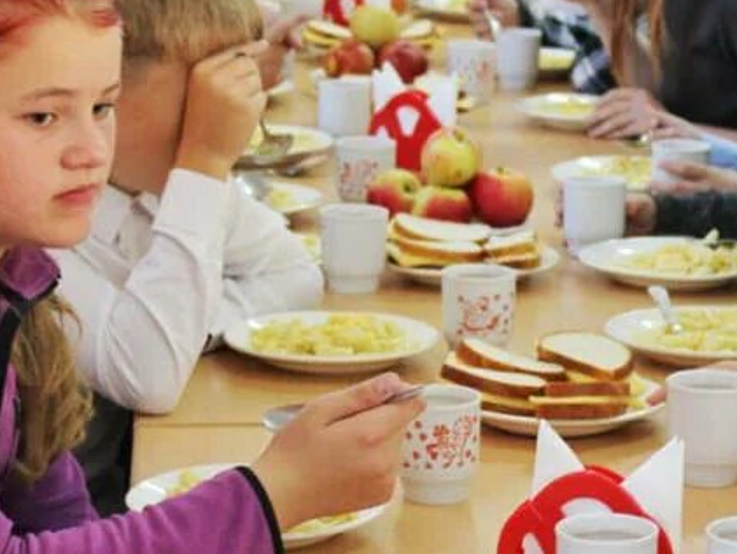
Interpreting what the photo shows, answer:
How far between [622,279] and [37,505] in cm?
95

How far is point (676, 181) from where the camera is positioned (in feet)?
10.5

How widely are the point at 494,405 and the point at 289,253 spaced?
0.60 m

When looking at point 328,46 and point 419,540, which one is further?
point 328,46

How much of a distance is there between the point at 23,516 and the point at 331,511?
0.41m

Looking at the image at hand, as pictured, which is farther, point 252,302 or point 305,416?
point 252,302

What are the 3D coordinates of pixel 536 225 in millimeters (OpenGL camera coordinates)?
(239, 74, -3142)

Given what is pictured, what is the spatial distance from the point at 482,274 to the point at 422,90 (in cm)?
102

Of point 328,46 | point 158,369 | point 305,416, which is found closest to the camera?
point 305,416

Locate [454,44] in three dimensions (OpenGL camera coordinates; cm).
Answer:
(16, 44, -418)

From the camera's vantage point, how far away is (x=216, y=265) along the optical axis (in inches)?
93.3

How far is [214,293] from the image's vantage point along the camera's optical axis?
7.74 ft

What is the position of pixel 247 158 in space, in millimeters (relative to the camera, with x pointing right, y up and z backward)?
(-187, 183, -3465)

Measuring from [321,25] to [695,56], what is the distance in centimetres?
100

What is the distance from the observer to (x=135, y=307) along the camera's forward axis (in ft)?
7.52

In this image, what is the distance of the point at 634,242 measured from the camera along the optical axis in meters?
2.87

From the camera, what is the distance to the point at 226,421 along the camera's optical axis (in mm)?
2219

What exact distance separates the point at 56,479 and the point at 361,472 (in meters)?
0.41

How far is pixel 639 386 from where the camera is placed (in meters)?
2.19

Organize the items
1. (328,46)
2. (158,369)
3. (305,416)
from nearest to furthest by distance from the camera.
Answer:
(305,416) → (158,369) → (328,46)

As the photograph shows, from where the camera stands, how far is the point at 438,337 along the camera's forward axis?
2445 millimetres

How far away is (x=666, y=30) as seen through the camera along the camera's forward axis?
4085 mm

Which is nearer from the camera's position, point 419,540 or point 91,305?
point 419,540
